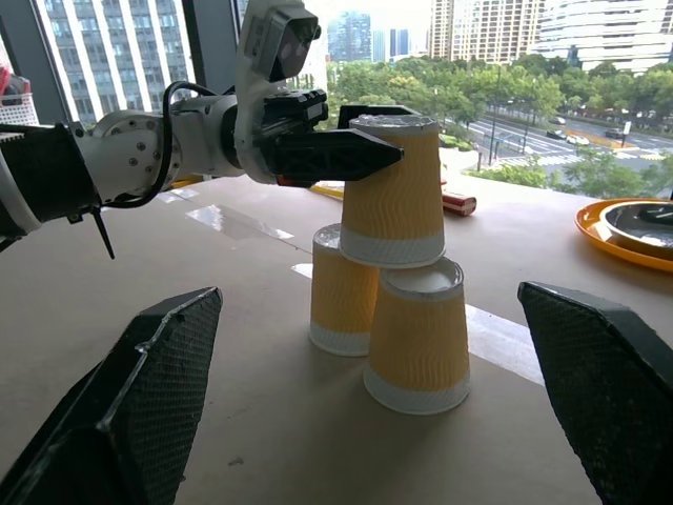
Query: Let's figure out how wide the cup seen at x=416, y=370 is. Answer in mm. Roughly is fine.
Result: 61
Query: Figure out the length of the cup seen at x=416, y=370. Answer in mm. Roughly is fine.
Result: 91
